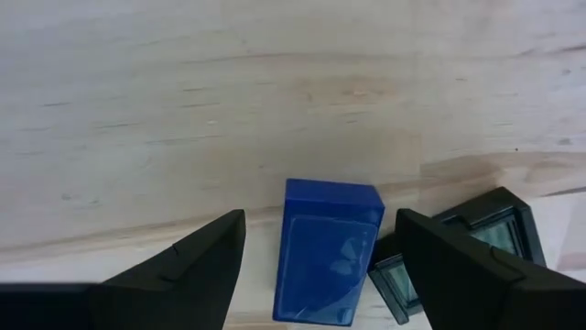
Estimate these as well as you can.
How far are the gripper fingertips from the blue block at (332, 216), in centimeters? Straight-line range from the fingertips to the blue block at (332, 216): 1.1 cm.
